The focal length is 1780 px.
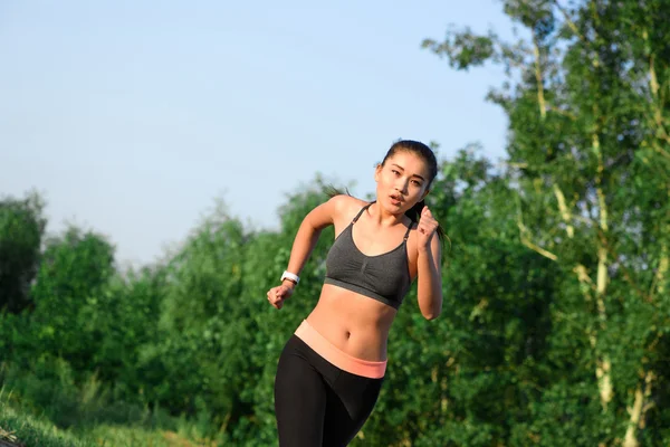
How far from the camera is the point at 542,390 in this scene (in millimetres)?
32352

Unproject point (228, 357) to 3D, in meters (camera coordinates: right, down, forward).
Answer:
(-2.52, 3.15, 42.00)

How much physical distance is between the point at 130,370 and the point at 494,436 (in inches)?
362

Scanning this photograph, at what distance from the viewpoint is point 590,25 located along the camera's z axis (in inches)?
1493

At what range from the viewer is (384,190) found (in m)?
8.07

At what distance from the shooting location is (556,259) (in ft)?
113

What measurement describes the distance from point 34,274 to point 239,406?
20798 millimetres

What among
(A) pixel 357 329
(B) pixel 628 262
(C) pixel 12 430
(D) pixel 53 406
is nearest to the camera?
(A) pixel 357 329

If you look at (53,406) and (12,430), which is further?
(53,406)

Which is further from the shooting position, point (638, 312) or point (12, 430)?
point (638, 312)

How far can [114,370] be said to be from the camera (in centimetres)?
3837

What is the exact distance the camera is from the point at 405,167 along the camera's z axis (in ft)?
26.1

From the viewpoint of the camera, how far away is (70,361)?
3798 cm

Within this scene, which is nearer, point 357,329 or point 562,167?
point 357,329

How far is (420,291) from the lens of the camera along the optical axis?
7.87 m

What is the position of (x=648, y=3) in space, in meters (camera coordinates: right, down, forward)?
(5.97, -4.18, 33.89)

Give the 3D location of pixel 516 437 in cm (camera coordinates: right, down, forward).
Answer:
(311, 367, 3052)

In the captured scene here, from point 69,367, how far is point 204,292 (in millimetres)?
21392

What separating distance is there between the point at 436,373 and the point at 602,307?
4.84 meters

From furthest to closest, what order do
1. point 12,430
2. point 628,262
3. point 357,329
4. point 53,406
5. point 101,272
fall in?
point 101,272
point 628,262
point 53,406
point 12,430
point 357,329

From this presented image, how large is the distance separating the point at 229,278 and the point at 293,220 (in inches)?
338

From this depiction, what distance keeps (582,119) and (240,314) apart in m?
15.3

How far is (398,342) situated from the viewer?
29.5m
